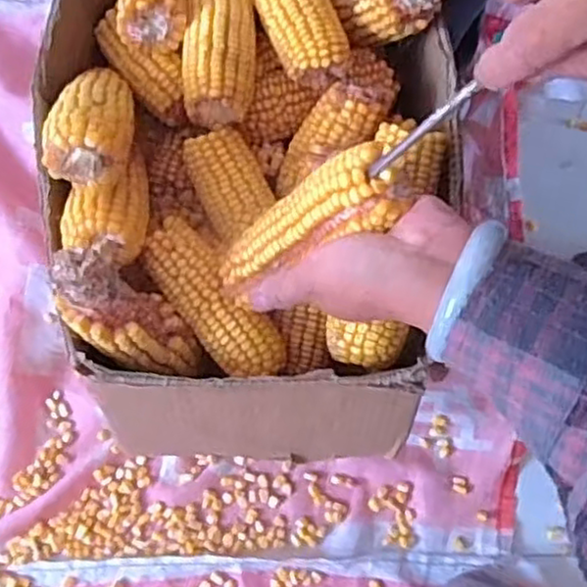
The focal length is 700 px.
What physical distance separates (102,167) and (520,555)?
502 mm

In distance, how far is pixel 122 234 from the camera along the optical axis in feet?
1.357

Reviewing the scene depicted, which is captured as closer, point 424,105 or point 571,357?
point 571,357

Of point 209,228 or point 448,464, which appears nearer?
point 209,228

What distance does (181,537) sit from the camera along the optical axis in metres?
0.636

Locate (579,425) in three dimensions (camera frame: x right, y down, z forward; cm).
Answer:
(11.5, 5.3, 29.2)

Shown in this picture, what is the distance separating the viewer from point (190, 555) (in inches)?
24.84

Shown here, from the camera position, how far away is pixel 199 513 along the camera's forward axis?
64.5cm

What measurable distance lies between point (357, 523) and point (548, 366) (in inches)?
15.75

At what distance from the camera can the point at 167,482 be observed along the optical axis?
65.1 centimetres

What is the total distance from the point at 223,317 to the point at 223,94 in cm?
14.4

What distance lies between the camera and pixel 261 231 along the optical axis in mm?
400

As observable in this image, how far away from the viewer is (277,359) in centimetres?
45.5

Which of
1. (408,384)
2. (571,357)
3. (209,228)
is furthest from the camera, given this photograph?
(209,228)

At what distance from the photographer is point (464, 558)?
645 millimetres

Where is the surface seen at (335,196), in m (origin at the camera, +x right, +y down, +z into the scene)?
(0.021, -0.049, 0.355)

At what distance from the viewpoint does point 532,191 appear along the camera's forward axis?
27.95 inches

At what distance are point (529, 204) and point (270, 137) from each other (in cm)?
32.5

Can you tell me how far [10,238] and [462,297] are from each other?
1.614ft

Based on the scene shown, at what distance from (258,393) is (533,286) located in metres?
0.174

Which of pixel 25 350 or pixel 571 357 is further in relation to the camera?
pixel 25 350

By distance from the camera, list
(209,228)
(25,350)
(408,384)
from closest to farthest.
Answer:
(408,384)
(209,228)
(25,350)

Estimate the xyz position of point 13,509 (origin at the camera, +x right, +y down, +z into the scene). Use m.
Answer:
(-0.251, 0.193, 0.630)
